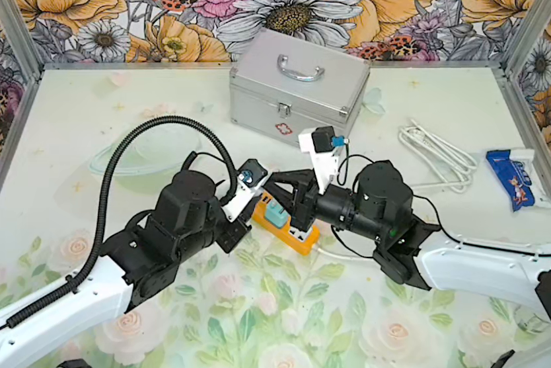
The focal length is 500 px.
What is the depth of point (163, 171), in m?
1.06
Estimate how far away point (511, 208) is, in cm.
98.4
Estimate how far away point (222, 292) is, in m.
0.89
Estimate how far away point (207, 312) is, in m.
0.86
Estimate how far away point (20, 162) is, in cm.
106.8
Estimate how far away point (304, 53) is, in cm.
105.5
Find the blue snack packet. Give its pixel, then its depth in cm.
(514, 177), 99.6 cm
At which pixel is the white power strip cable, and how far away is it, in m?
(453, 167), 1.031 m
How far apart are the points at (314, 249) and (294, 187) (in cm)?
23.3
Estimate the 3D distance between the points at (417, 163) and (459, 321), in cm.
32.0
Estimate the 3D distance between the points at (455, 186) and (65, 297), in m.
0.78
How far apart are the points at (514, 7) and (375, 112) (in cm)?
40.1
